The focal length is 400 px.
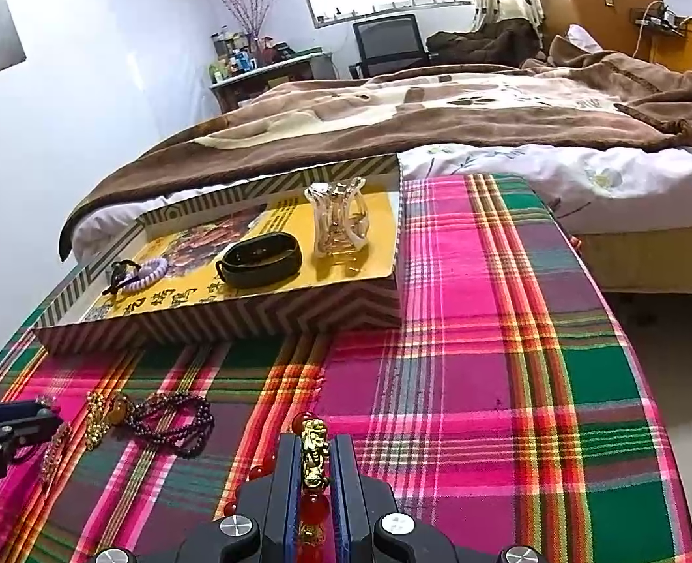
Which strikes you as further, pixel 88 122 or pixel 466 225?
pixel 88 122

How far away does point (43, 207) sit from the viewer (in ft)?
4.214

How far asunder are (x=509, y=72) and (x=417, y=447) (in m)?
1.937

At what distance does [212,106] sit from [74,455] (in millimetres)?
2718

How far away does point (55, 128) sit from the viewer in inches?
51.82

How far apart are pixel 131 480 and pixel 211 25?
10.383 feet

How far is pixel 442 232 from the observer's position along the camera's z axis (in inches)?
12.25

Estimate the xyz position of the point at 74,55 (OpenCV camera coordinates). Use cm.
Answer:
(-122.4, -115.3, 136.0)

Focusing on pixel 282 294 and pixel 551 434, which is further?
pixel 282 294

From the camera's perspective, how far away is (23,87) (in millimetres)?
1125

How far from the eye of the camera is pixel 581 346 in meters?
0.184

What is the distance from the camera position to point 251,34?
8.240 ft

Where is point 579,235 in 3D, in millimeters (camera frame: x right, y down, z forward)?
(376, -88, 568)

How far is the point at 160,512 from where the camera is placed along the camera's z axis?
0.499ft

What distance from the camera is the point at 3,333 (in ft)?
3.503

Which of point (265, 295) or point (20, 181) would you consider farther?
point (20, 181)

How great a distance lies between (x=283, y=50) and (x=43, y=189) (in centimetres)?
189.8
